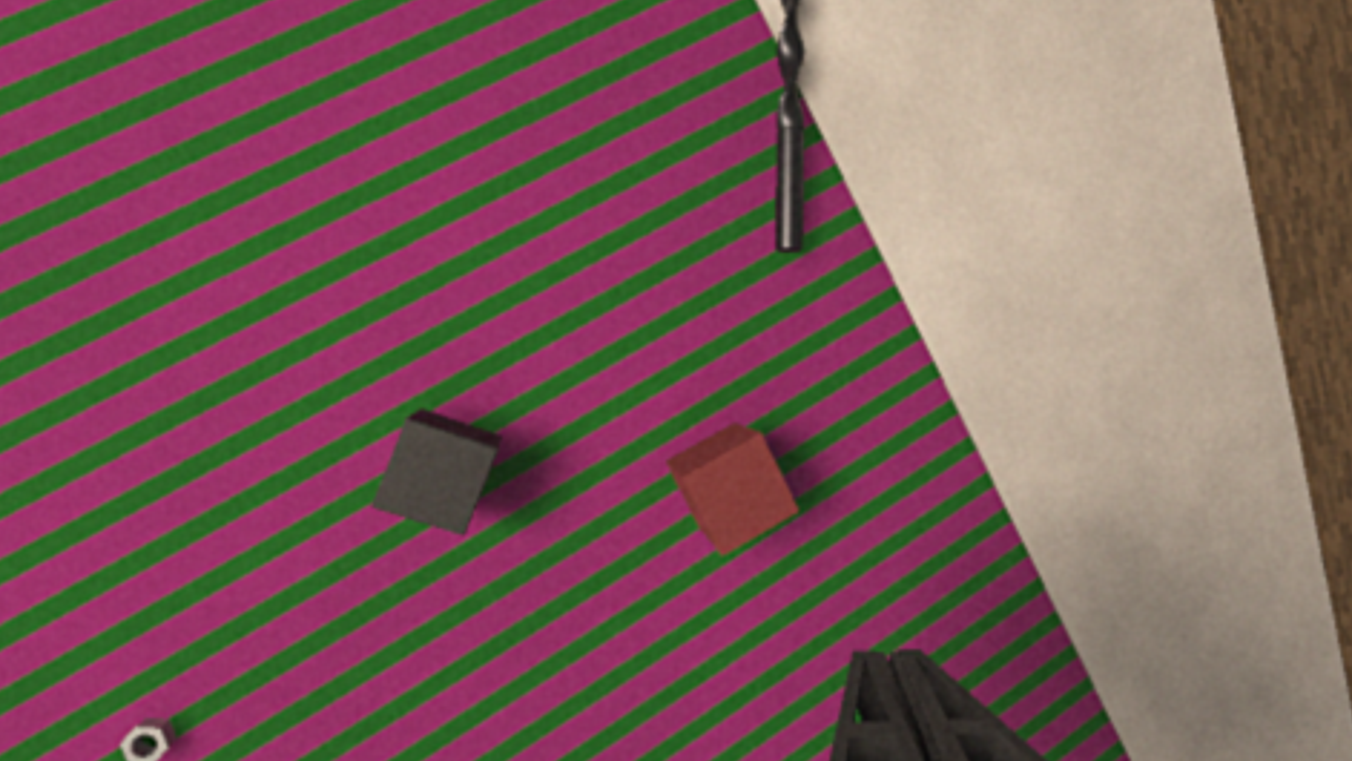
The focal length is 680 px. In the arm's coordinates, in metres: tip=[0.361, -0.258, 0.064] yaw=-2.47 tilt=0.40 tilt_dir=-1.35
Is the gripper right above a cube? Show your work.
Cube: at (733, 486)
Going straight down, the gripper lands at: (726, 522)
Offset right in the picture ≈ -0.004 m
Offset up in the picture ≈ 0.017 m
Picture right, in the arm's axes = (cos(yaw), sin(yaw)) = (cos(-2.47), sin(-2.47)) = (-0.783, -0.622)
Picture up, in the arm's axes = (-sin(yaw), cos(yaw)) = (0.622, -0.783)
Move = offset right * picture right + offset up * picture up = -0.004 * (-0.783, -0.622) + 0.017 * (0.622, -0.783) = (0.014, -0.011) m
New position = tip + move = (0.361, -0.258) + (0.014, -0.011) = (0.375, -0.269) m
Length of the move = sqrt(0.014^2 + (-0.011)^2) = 0.018 m
Lined up (within 0.02 m)? 0.018 < 0.02, so yes
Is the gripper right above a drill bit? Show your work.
Drill bit: at (790, 124)
Going straight down, the gripper lands at: (726, 522)
Offset right in the picture ≈ 0.021 m
Offset up in the picture ≈ 0.124 m
Picture right, in the arm's axes = (cos(yaw), sin(yaw)) = (cos(-2.47), sin(-2.47)) = (-0.783, -0.622)
Picture up, in the arm's axes = (-sin(yaw), cos(yaw)) = (0.622, -0.783)
Move = offset right * picture right + offset up * picture up = 0.021 * (-0.783, -0.622) + 0.124 * (0.622, -0.783) = (0.061, -0.110) m
New position = tip + move = (0.361, -0.258) + (0.061, -0.110) = (0.422, -0.368) m
Length of the move = sqrt(0.061^2 + (-0.110)^2) = 0.126 m
Lined up (within 0.02 m)? 0.126 >= 0.02, so no
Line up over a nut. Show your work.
Nut: at (139, 748)
Going straight down, the gripper lands at: (726, 522)
Offset right in the picture ≈ -0.164 m
Offset up in the picture ≈ -0.049 m
Picture right, in the arm's axes = (cos(yaw), sin(yaw)) = (cos(-2.47), sin(-2.47)) = (-0.783, -0.622)
Picture up, in the arm's axes = (-sin(yaw), cos(yaw)) = (0.622, -0.783)
Move = offset right * picture right + offset up * picture up = -0.164 * (-0.783, -0.622) + (-0.049) * (0.622, -0.783) = (0.098, 0.140) m
New position = tip + move = (0.361, -0.258) + (0.098, 0.140) = (0.459, -0.118) m
Length of the move = sqrt(0.098^2 + 0.140^2) = 0.171 m
Lined up to begin with (within 0.02 m)? 0.171 >= 0.02, so no
